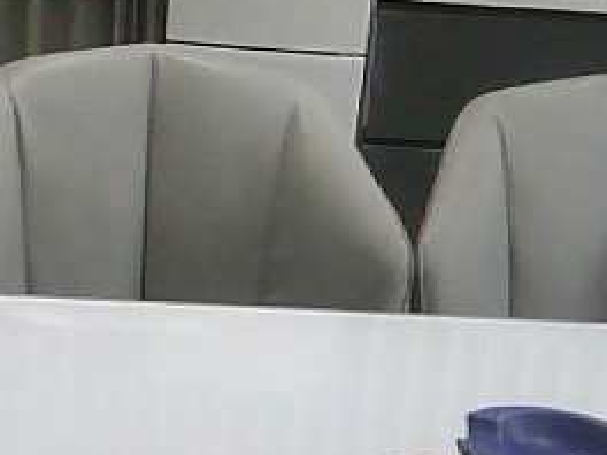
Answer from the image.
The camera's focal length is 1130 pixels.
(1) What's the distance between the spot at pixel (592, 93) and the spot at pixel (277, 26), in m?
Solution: ~1.950 m
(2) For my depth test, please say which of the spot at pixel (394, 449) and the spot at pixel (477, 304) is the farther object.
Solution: My answer is the spot at pixel (477, 304).
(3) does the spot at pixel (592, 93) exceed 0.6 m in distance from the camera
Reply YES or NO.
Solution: YES.
